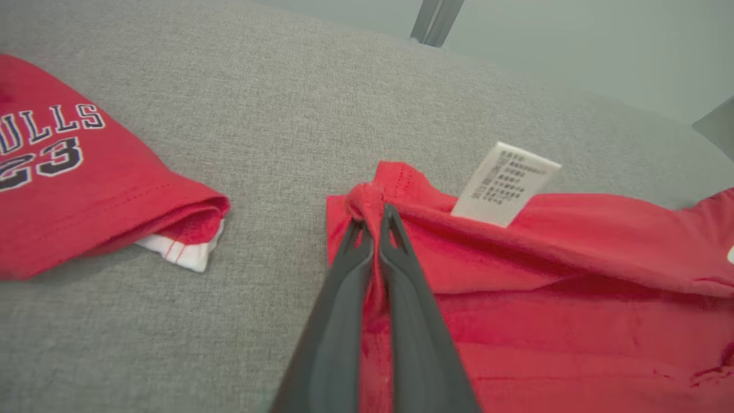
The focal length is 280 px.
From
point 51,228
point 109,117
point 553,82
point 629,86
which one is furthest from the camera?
point 629,86

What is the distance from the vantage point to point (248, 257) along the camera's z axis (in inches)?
5.40

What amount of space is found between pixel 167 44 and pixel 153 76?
4.1 cm

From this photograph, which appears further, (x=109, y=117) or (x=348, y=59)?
(x=348, y=59)

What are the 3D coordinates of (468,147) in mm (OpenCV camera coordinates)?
(83, -40, 224)

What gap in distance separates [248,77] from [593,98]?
444 millimetres

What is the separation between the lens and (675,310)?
17.7 cm

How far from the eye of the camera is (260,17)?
26.3cm

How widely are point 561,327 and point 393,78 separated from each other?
223mm

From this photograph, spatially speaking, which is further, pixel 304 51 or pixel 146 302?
pixel 304 51

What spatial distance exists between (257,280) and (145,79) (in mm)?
161

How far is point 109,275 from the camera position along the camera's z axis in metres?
0.119

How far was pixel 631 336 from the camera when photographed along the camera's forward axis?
0.162 m

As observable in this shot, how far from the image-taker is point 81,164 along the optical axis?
0.397ft

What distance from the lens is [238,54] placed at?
0.220 m

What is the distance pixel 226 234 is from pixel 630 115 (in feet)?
1.737

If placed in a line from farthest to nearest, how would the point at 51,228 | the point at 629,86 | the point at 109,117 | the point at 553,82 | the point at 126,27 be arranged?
the point at 629,86 > the point at 553,82 > the point at 126,27 > the point at 109,117 > the point at 51,228

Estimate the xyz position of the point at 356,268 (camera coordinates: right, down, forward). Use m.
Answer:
(-0.003, 0.019, 0.075)

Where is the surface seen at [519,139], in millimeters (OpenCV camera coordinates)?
(138, -51, 249)

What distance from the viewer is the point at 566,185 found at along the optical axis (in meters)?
0.230

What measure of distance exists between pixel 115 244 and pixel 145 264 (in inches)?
0.59

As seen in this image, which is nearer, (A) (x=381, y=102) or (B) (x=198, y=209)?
(B) (x=198, y=209)

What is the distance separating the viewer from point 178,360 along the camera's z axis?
11.1 cm
